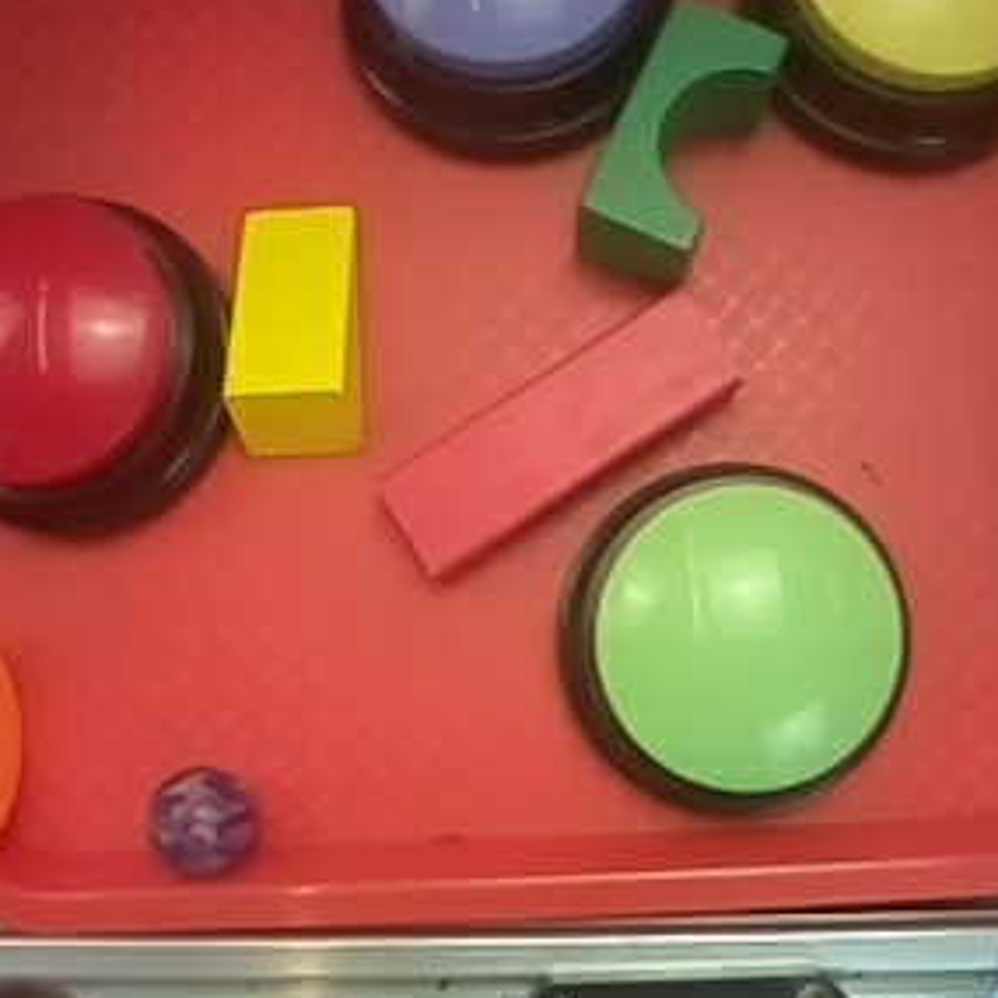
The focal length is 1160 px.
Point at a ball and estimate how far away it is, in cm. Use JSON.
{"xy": [208, 821], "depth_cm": 27.6}
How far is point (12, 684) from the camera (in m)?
0.289
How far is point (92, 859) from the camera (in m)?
0.293
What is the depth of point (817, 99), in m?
0.299
